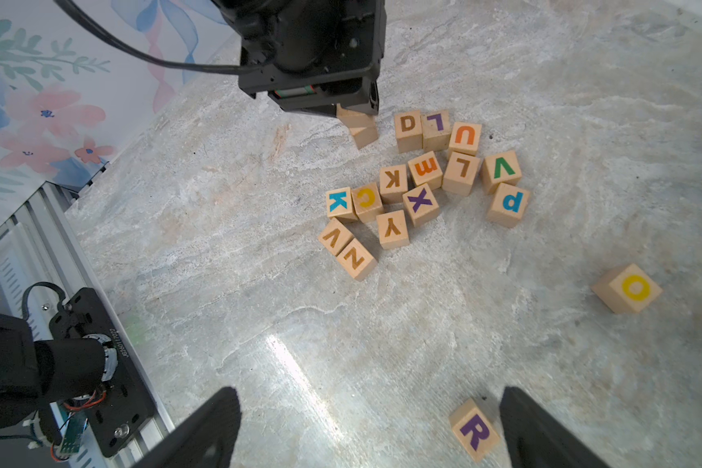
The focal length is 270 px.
### If the wooden block at x=625, y=288 rolls and bumps the light-wood letter block at x=464, y=164, does the light-wood letter block at x=464, y=164 get pushed right or left as the camera sees it?
Left.

### Which way would a fan aimed from the light-wood letter block at x=464, y=164 at the wooden block at x=625, y=288 push the air, right or left as seen by the camera?
Right.

### Which of the wooden block at x=625, y=288 or the light-wood letter block at x=464, y=164 would a wiper moving downward from the image's top border reach sooner?
The light-wood letter block.

